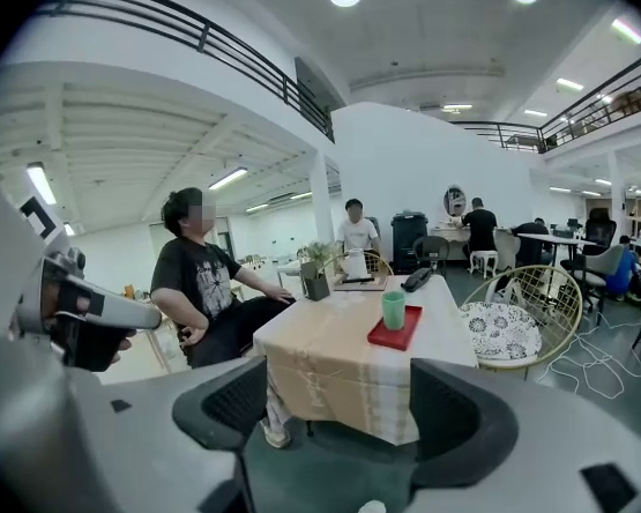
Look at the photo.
In camera coordinates, the cup at <394, 310> has a depth of 40.0 centimetres.
The z-distance from the camera to pixel <445, 154> is 263.1 centimetres.
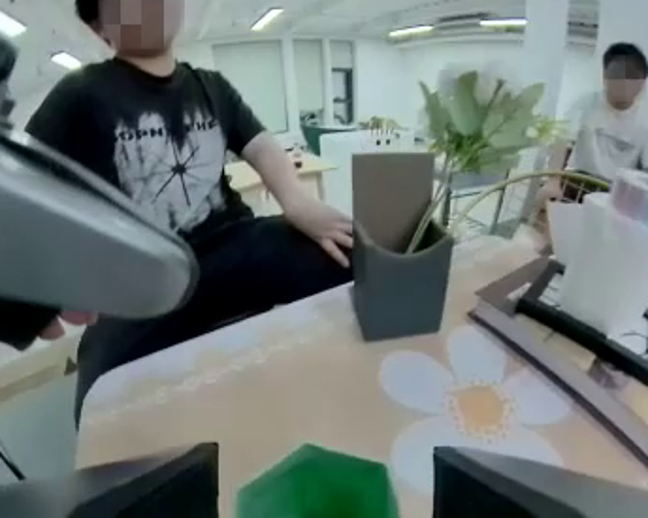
In camera coordinates, pixel <117, 449> has a depth of 17.3 centimetres.
The z-distance from the camera to pixel <319, 100> is 470.2 centimetres.
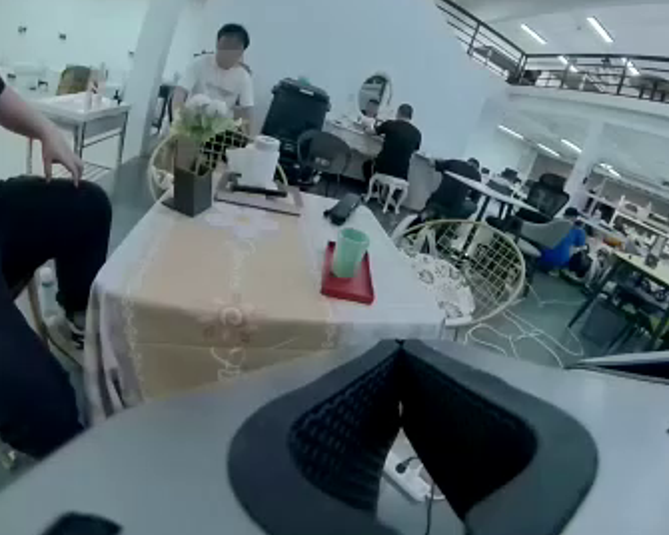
In camera coordinates, the cup at <350, 252> has a depth of 59.7 centimetres.
The z-distance from the camera to pixel <396, 200> is 339.1 centimetres.
